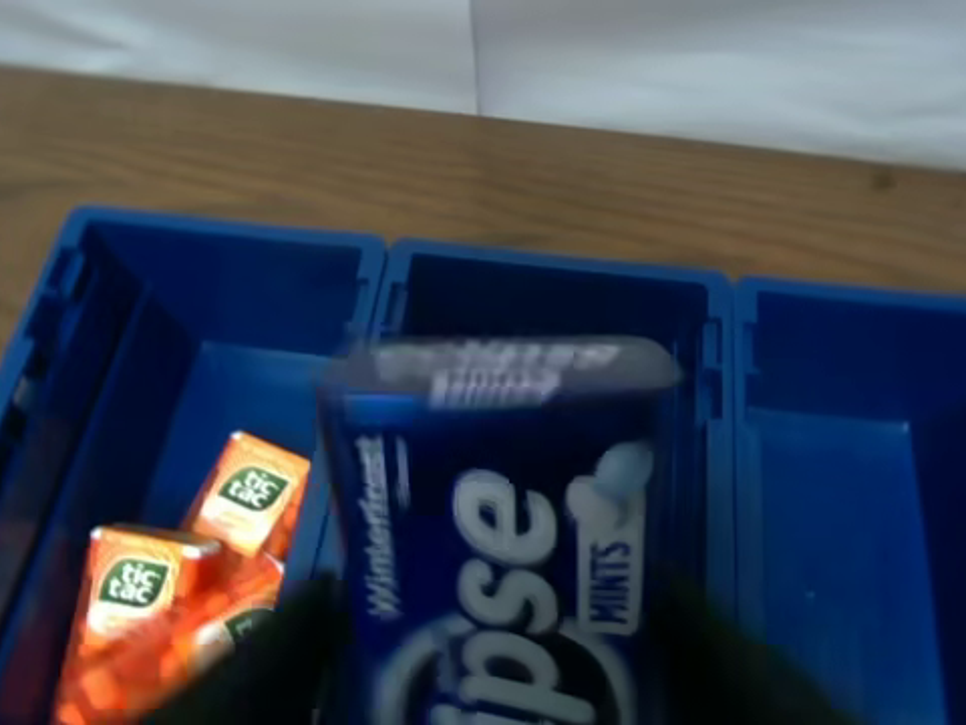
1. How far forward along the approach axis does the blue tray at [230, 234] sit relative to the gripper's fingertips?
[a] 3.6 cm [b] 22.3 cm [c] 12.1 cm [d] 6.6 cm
c
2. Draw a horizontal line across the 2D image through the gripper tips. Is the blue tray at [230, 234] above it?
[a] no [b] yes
b
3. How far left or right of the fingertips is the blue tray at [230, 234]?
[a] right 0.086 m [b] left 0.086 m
b
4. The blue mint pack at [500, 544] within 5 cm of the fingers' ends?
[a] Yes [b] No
a
